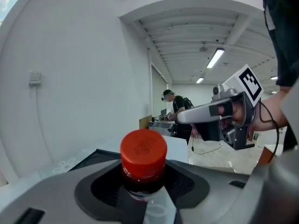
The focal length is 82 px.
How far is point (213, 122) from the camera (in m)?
0.14
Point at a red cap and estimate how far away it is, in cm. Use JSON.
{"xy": [143, 152], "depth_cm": 7.1}
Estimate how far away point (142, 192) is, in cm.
8.2
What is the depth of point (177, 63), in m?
2.99
